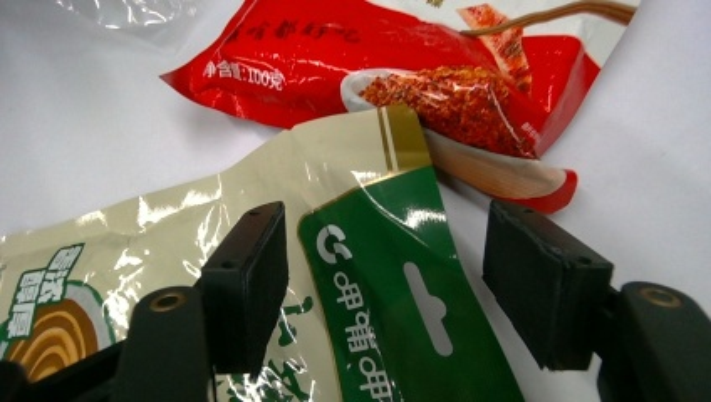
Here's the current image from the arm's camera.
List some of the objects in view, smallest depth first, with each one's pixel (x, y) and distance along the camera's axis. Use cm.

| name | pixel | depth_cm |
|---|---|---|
| green and beige packet | [379, 304] | 9.8 |
| red seasoning packet | [280, 64] | 12.5 |

